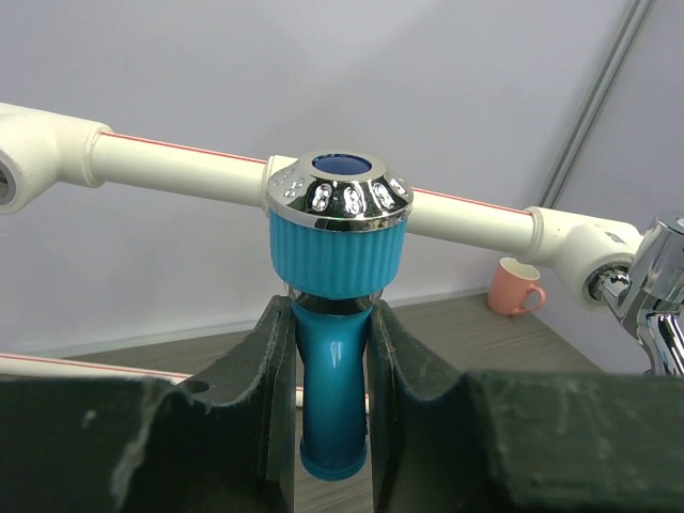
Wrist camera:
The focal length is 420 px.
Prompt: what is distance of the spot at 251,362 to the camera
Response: 0.089 m

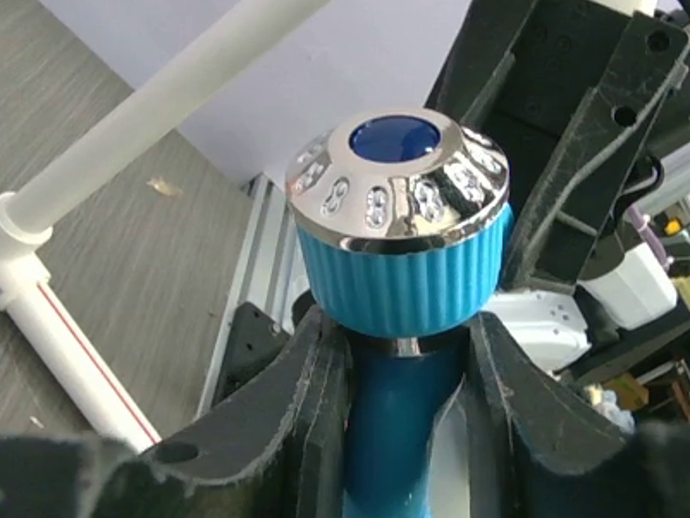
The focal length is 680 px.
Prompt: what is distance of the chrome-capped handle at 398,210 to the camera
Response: 0.104 m

